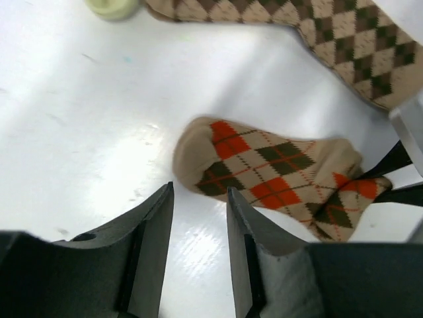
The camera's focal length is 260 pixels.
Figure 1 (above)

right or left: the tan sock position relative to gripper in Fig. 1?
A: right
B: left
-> A
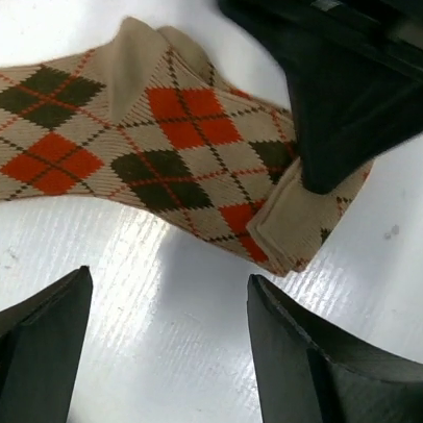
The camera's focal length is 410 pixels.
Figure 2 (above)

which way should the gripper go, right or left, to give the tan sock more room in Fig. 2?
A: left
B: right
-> B
